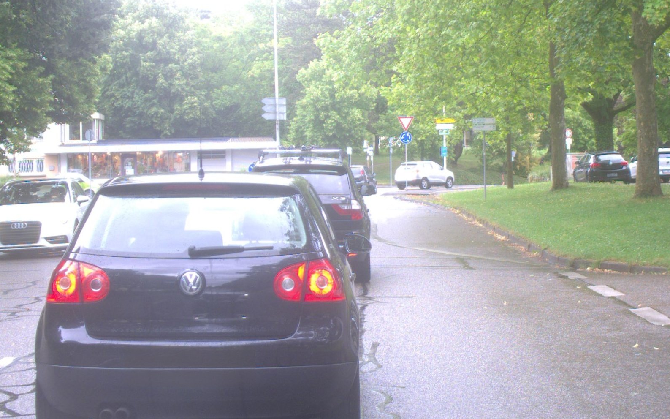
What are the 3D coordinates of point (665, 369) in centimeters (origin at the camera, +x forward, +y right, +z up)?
(1099, 251, -120)

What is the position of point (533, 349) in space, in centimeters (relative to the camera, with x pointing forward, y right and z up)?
(1201, 165, -115)

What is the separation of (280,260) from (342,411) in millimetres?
807

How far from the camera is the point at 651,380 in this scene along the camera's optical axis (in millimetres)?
10405

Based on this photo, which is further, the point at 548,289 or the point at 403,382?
the point at 548,289

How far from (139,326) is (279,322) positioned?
69 cm

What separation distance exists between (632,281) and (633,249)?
354cm

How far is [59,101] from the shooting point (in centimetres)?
5685

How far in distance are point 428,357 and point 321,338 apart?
4.34 meters

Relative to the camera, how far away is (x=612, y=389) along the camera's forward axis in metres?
9.98

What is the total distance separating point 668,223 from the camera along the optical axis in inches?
1112

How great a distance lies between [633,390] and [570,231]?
1828 centimetres

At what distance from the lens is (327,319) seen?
716cm

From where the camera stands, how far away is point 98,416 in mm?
7166

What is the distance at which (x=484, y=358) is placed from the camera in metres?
11.5

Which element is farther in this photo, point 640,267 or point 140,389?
point 640,267

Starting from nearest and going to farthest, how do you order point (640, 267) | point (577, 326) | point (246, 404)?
point (246, 404)
point (577, 326)
point (640, 267)

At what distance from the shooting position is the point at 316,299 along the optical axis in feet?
23.7

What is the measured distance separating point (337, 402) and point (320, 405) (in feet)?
0.34

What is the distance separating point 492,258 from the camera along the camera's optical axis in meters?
24.2

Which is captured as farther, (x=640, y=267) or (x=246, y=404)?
(x=640, y=267)

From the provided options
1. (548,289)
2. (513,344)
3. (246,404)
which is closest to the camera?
(246,404)

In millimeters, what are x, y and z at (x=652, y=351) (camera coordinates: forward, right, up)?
(11951, 2620, -1165)
